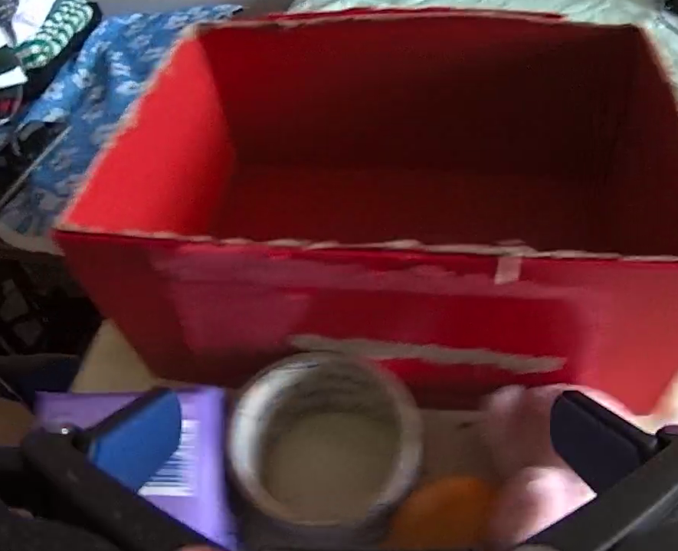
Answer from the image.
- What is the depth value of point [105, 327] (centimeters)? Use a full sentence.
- The distance from the camera to point [105, 327] is 36.7 centimeters.
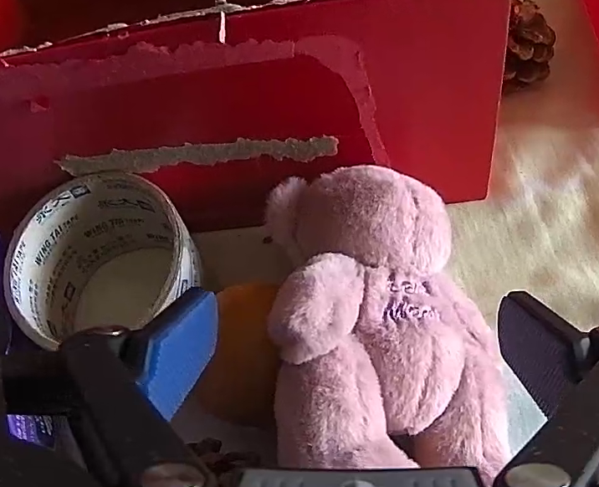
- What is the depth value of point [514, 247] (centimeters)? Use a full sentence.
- The distance from the camera to point [514, 247] is 26.9 centimeters.
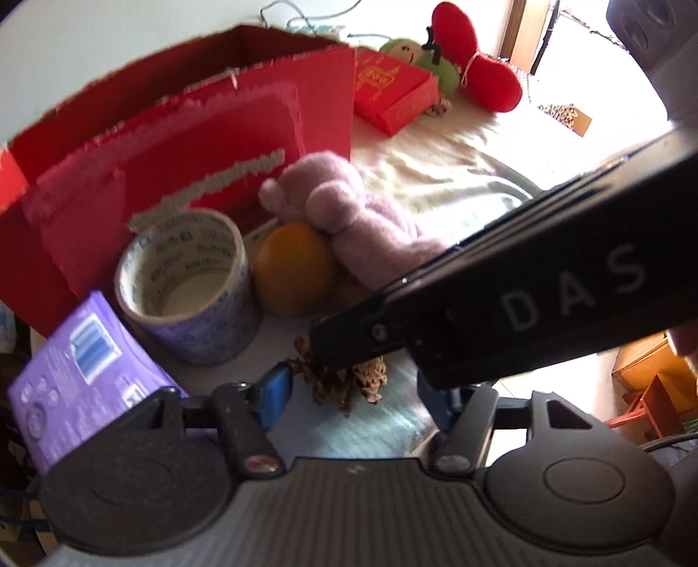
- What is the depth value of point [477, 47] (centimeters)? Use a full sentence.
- The distance from the camera to point [477, 47] is 34.5 centimeters.
